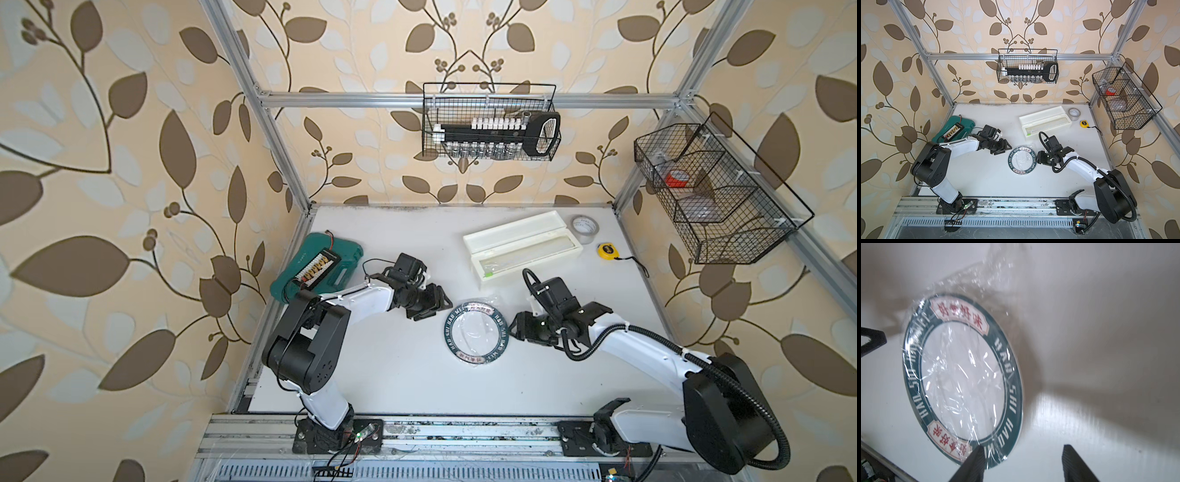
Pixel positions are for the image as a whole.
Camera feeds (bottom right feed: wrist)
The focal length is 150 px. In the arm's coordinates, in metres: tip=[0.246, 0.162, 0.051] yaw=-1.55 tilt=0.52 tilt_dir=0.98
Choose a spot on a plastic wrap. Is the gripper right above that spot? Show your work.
Plastic wrap: at (956, 369)
Spot straight below the gripper: (1042, 421)
Offset right in the image ≈ -0.100 m
Offset up in the image ≈ 0.039 m
Image right, in the arm's axes = (cos(yaw), sin(yaw)) = (cos(-1.55), sin(-1.55)) = (0.021, -1.000)
Image up, in the arm's axes = (-sin(yaw), cos(yaw)) = (1.000, 0.021)
Move = offset right × image right + offset up × image up = -0.100 × (0.021, -1.000) + 0.039 × (1.000, 0.021) = (0.037, 0.101) m
New position = tip + move = (0.246, 0.162) + (0.037, 0.101) = (0.283, 0.263) m
Distance to move = √(0.037² + 0.101²) = 0.108 m
Lined up (within 0.02 m)? 0.108 ≥ 0.02, so no
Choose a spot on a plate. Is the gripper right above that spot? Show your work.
Plate: at (1011, 387)
Spot straight below the gripper: (1042, 421)
Offset right in the image ≈ -0.029 m
Offset up in the image ≈ 0.028 m
Image right, in the arm's axes = (cos(yaw), sin(yaw)) = (cos(-1.55), sin(-1.55)) = (0.021, -1.000)
Image up, in the arm's axes = (-sin(yaw), cos(yaw)) = (1.000, 0.021)
Move = offset right × image right + offset up × image up = -0.029 × (0.021, -1.000) + 0.028 × (1.000, 0.021) = (0.027, 0.030) m
New position = tip + move = (0.246, 0.162) + (0.027, 0.030) = (0.273, 0.192) m
Distance to move = √(0.027² + 0.030²) = 0.040 m
Lined up (within 0.02 m)? 0.040 ≥ 0.02, so no
